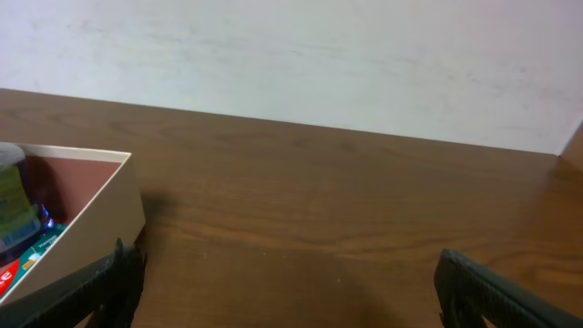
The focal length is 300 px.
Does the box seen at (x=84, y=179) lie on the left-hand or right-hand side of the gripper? left
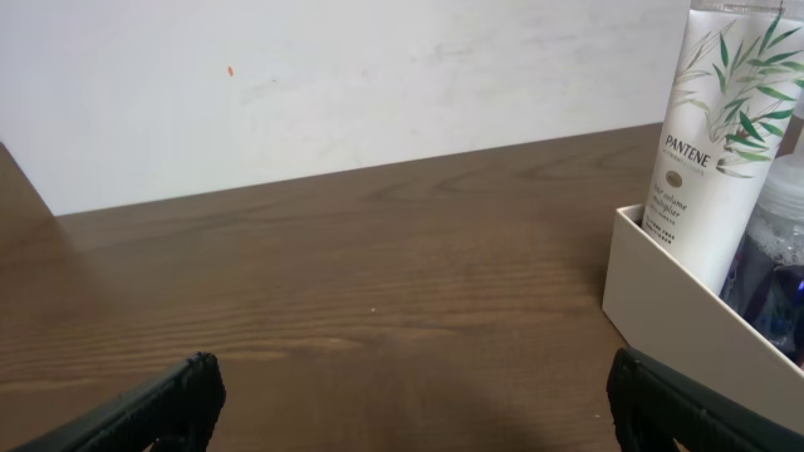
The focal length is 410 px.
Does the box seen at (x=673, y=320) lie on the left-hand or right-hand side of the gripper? right
